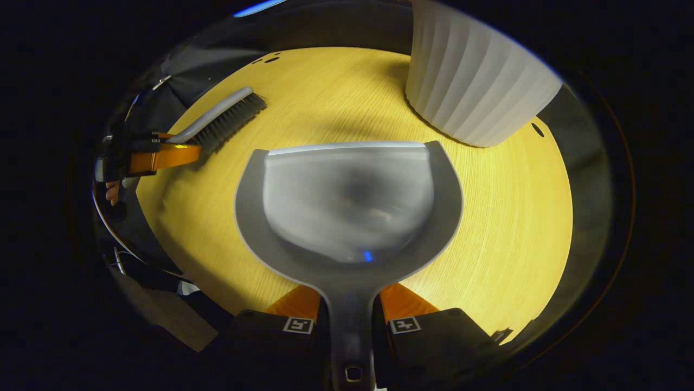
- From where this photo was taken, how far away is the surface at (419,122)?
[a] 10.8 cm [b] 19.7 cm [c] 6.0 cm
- [b] 19.7 cm
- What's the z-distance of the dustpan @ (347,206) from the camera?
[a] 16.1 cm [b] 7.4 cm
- [a] 16.1 cm
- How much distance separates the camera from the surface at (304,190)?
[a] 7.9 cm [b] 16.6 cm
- [b] 16.6 cm
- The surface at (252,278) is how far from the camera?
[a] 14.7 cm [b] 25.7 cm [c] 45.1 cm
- [a] 14.7 cm
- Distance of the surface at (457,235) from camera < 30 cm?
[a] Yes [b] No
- [a] Yes
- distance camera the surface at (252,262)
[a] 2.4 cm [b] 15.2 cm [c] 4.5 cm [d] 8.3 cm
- [b] 15.2 cm
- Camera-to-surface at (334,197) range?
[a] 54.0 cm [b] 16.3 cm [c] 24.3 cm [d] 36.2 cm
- [b] 16.3 cm
